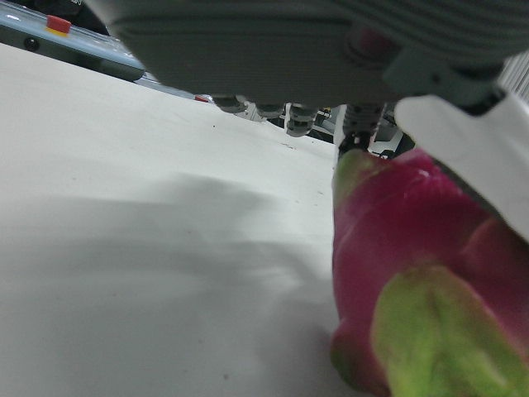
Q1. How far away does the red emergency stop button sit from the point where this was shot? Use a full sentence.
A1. Measured from the camera, the red emergency stop button is 50.4 cm away.

